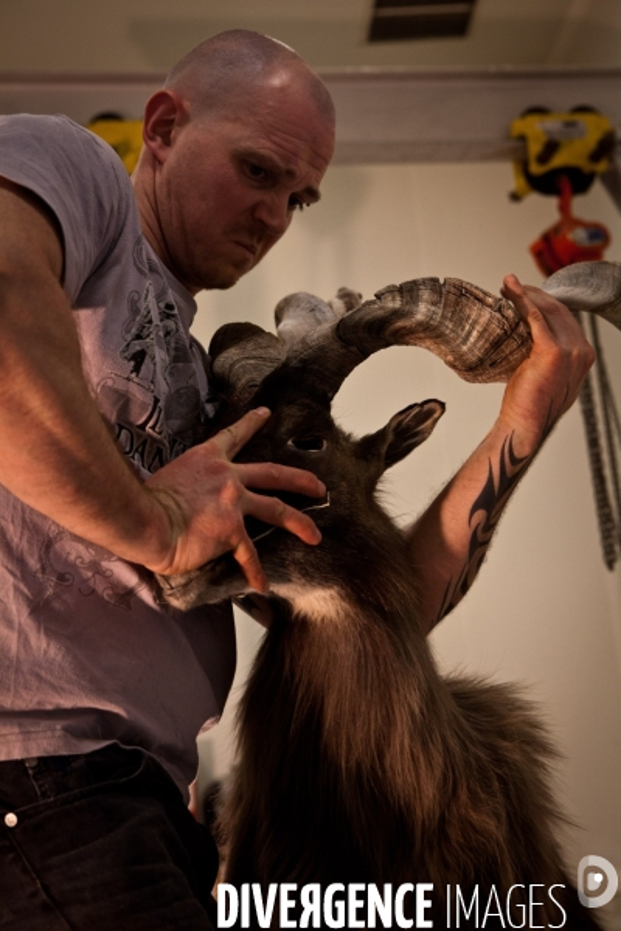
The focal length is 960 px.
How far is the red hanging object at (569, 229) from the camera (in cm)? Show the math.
Edges: (559, 181), (609, 245)
Actual size ≈ 25.0 cm
Size in pixels = √((609 − 559)² + (245 − 181)²) = 81 px
Distance = focal length × actual size / size in pixels = 960 × 25.0 / 81 = 296.3 cm
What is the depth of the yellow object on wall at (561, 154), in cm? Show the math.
Edges: (511, 136), (616, 136)
Actual size ≈ 32.4 cm
Size in pixels = 616 − 511 = 105 px
Distance = focal length × actual size / size in pixels = 960 × 32.4 / 105 = 296.2 cm
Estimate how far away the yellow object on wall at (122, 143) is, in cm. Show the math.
Edges: (129, 120), (129, 174)
Actual size ≈ 16.3 cm
Size in pixels = 174 − 120 = 54 px
Distance = focal length × actual size / size in pixels = 960 × 16.3 / 54 = 289.8 cm
